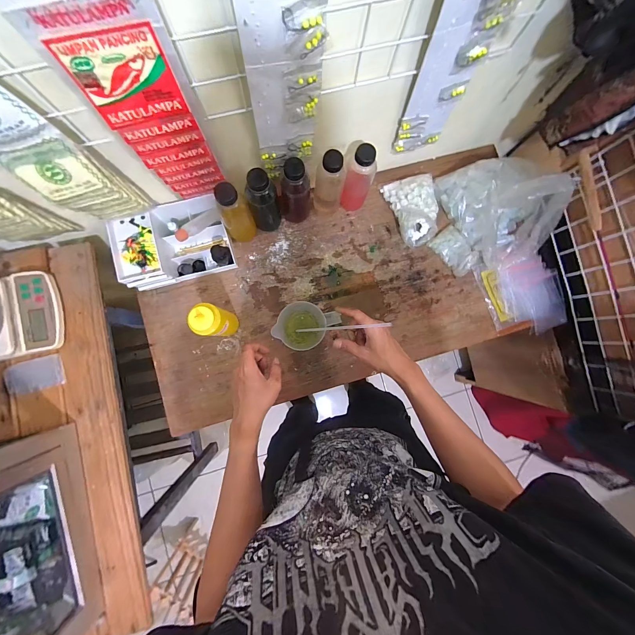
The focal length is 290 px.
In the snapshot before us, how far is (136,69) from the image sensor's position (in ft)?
1.015

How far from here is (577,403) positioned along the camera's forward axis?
2.478ft

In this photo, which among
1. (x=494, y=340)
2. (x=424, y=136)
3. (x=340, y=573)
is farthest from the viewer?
(x=494, y=340)

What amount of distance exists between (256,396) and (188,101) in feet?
1.412

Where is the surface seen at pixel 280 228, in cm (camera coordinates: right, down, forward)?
(-9.2, -22.5, 72.3)

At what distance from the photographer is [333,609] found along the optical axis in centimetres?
22.2

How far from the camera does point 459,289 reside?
2.400 feet

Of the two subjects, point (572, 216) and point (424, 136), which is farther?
point (572, 216)

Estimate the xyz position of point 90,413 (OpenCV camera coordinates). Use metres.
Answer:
(-0.452, 0.190, 0.583)

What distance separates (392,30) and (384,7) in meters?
0.040

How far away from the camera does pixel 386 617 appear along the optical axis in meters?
0.214

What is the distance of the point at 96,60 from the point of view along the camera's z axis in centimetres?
28.9

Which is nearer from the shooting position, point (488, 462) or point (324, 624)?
point (324, 624)

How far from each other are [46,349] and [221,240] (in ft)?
1.358

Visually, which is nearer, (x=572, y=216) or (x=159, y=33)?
(x=159, y=33)

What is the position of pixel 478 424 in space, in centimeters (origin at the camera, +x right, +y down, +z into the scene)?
(79.4, 52.1, 140.8)

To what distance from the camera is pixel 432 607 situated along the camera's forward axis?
8.40 inches

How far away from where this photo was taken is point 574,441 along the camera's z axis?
0.795m

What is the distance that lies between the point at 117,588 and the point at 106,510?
147mm

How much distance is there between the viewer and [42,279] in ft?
1.884

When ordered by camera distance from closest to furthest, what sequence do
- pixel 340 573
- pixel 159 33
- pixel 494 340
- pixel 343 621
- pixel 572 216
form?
pixel 343 621, pixel 340 573, pixel 159 33, pixel 572 216, pixel 494 340

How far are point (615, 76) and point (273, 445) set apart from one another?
36.20 inches

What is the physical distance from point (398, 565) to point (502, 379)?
1.039 metres
